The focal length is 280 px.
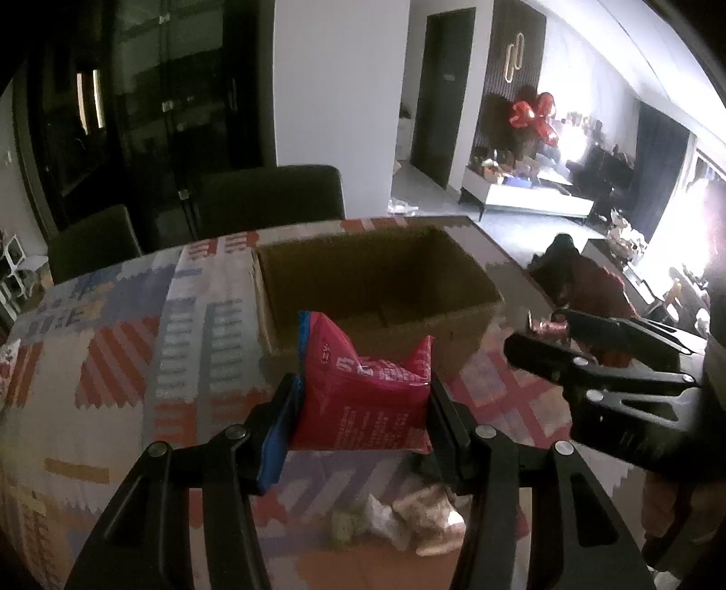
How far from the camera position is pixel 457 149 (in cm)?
227.3

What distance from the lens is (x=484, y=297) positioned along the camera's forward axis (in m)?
0.284

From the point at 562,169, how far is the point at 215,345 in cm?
364.1

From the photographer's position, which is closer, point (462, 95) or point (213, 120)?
point (213, 120)

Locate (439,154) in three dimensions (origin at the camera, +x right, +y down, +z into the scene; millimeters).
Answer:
(889, -1726, 2685)

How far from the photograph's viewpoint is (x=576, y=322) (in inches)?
5.65

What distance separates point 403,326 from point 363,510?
0.200 metres

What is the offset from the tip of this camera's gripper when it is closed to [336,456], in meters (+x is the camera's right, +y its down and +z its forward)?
(-0.026, 0.132, 0.153)

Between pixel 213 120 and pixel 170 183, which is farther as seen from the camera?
pixel 170 183

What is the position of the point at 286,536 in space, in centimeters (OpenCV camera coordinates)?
(-7.7, 23.8, 21.2)

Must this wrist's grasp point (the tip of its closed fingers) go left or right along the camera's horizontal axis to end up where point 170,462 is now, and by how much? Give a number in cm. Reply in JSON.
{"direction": "left", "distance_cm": 5.5}

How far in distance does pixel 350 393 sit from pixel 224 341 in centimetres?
35.1

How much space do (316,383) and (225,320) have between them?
372mm

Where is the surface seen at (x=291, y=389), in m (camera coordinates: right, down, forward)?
(-0.025, 0.029, 0.096)

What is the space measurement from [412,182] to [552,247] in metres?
2.466

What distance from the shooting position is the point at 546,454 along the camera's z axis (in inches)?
2.52

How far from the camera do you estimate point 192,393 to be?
1.038 feet

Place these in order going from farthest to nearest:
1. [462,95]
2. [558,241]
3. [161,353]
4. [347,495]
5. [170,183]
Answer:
[462,95] > [170,183] > [558,241] > [161,353] > [347,495]

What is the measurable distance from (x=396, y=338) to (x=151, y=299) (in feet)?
1.553

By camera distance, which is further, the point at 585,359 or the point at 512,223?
the point at 512,223

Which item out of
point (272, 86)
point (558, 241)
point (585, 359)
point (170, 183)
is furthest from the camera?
point (170, 183)

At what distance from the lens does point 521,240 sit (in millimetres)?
2052

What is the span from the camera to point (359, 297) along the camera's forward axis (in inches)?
15.34

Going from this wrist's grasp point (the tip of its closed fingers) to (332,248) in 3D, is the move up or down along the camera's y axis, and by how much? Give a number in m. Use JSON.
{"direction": "up", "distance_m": 0.104}

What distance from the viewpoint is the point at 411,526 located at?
214mm

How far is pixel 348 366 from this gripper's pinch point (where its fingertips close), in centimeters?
4.2

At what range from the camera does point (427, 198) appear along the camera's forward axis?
2476 millimetres
